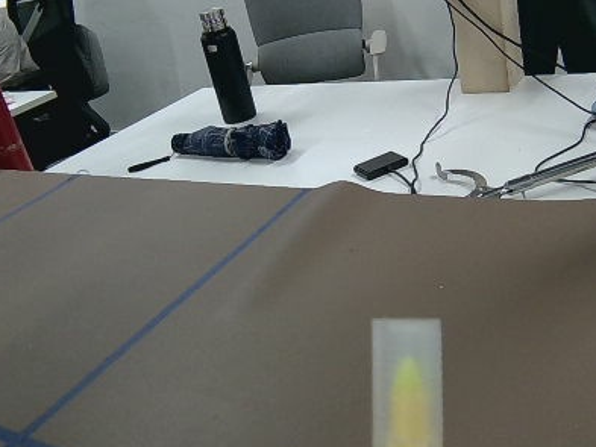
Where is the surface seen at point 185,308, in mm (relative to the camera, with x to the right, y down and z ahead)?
(-99, 75, 634)

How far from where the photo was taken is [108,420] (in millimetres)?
522

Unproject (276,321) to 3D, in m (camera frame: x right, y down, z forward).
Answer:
(-0.017, 0.080, 0.580)

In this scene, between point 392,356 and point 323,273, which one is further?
point 323,273

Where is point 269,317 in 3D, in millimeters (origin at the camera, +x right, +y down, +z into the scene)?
(-23, 78, 590)

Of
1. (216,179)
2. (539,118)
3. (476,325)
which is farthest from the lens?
(216,179)

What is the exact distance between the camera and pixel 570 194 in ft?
2.829

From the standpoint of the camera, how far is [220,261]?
27.41 inches

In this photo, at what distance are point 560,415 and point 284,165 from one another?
803 mm

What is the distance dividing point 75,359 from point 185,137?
77.0cm

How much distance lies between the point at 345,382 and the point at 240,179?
0.703 metres

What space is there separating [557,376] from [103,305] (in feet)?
1.371

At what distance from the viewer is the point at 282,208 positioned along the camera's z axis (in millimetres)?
773

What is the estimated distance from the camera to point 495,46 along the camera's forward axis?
1208 millimetres

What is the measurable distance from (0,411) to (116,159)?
869mm

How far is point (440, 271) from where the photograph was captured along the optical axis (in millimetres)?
586

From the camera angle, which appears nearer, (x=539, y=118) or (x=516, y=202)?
(x=516, y=202)

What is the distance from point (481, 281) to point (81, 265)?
0.430 meters

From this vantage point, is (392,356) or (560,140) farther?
(560,140)

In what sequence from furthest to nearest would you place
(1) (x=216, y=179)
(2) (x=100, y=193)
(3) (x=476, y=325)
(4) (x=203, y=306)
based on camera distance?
(1) (x=216, y=179), (2) (x=100, y=193), (4) (x=203, y=306), (3) (x=476, y=325)

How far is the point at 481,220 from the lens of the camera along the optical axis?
646mm

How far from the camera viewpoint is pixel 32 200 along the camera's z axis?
0.981 meters

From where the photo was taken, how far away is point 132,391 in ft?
1.790
